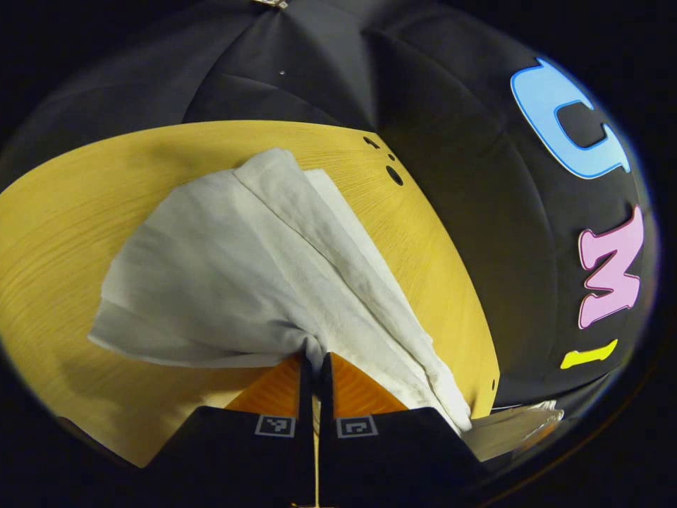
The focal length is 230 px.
which is deeper the trousers at pixel (233,268) or point (474,125) point (474,125)
Depth to point (230,303), please. [cm] Roughly is fine. Just the number. 12
Quick sanity check: point (400,185) more than 19 cm out from the camera? Reply YES or NO. YES
Calculate the distance from point (216,338) to the trousers at pixel (233,268). [cm] Roughly is fine. Just the number. 5
I'd like the distance from the camera to point (216,338). [cm] Roughly is fine. Just the number. 10
Are the camera and point (265,414) separated by more than 15 cm? Reply YES or NO. NO
Which is farther out, point (379,317) or point (442,209)? point (442,209)
